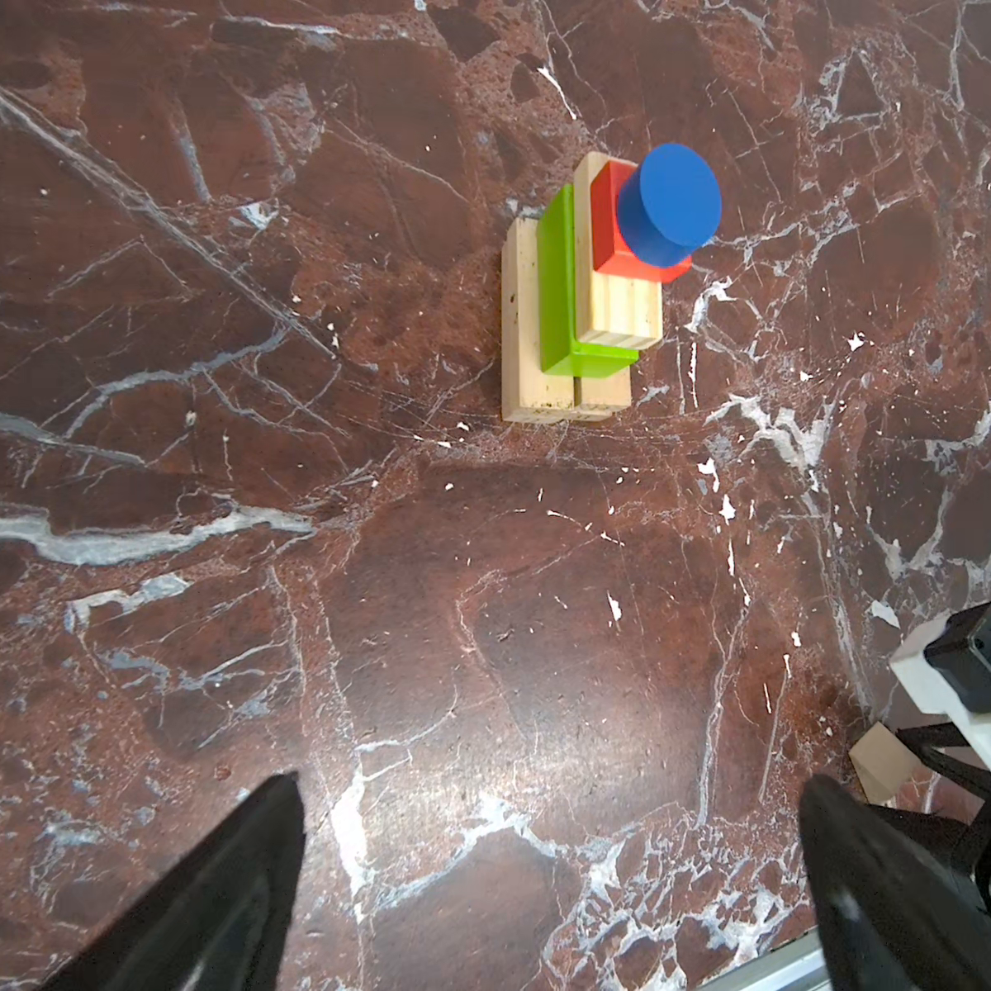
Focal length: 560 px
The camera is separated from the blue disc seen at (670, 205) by 6.7 inches.
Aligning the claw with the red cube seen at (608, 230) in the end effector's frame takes 0.8 inches to the right and 3.1 inches up.
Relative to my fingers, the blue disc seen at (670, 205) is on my right.
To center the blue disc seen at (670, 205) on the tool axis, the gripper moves 1.5 inches to the right and 3.4 inches up.
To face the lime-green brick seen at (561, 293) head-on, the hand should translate 0.2 inches to the right and 2.2 inches up.
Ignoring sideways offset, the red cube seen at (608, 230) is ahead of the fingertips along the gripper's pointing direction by 5.5 inches.
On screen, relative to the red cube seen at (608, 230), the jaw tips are lower.
